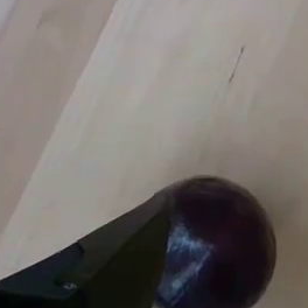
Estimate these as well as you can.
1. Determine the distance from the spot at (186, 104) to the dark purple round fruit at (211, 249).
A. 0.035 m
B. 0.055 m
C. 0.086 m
C. 0.086 m
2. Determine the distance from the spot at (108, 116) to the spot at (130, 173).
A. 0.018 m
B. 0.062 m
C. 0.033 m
C. 0.033 m
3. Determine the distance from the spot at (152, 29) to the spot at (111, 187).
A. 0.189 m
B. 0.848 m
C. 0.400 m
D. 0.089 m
D. 0.089 m
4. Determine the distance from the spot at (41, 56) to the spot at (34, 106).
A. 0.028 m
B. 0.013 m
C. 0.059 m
A. 0.028 m
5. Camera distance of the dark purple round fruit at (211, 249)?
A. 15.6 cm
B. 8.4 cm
A. 15.6 cm
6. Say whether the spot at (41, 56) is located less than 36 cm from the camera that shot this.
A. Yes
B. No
A. Yes
